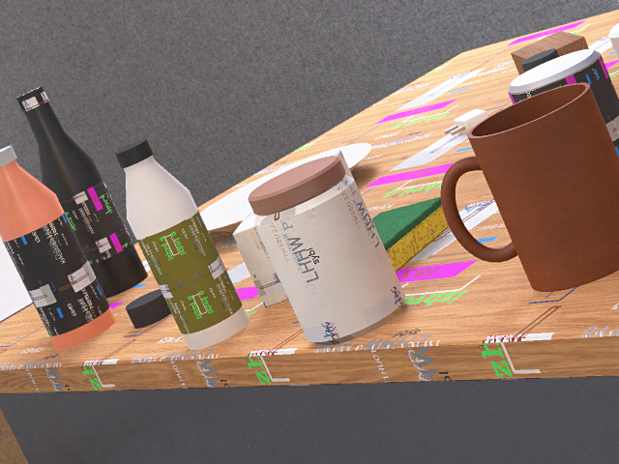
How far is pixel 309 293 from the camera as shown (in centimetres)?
112.9

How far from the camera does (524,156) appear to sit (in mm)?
1011

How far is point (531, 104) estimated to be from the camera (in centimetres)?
108.5

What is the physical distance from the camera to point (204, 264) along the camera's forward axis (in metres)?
1.29

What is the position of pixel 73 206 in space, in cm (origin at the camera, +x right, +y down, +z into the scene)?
(-24.8, -2.7, 165.3)

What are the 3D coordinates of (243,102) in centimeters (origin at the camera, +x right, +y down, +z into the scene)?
(-21.3, -41.5, 506.5)

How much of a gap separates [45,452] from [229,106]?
1.52m

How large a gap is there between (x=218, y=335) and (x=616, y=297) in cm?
41.5

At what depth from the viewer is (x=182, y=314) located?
4.250 ft

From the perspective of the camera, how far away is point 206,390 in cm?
392.9

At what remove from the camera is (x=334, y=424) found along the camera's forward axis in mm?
3267

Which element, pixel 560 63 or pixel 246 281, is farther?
pixel 246 281

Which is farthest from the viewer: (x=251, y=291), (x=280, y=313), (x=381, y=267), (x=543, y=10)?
(x=543, y=10)

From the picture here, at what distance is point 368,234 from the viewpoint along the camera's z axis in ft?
3.72

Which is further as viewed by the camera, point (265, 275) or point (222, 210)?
point (222, 210)

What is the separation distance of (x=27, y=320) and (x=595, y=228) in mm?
895

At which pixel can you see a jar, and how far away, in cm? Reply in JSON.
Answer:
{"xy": [326, 251], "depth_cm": 111.7}

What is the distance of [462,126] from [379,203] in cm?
18.9

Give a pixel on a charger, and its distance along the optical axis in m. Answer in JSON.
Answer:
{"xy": [466, 122], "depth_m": 1.672}
